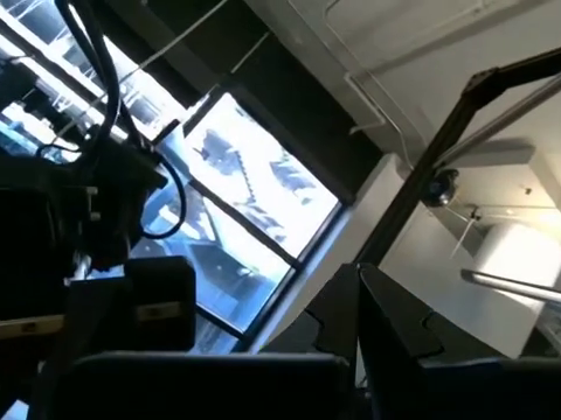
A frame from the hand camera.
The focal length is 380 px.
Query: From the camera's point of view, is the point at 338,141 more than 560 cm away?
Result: nope
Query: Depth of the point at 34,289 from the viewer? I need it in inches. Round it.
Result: 8
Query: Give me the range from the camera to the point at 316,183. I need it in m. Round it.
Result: 3.70
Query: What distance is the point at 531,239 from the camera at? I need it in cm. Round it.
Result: 305
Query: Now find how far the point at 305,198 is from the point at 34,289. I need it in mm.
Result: 3499
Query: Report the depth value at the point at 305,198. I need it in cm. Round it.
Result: 369
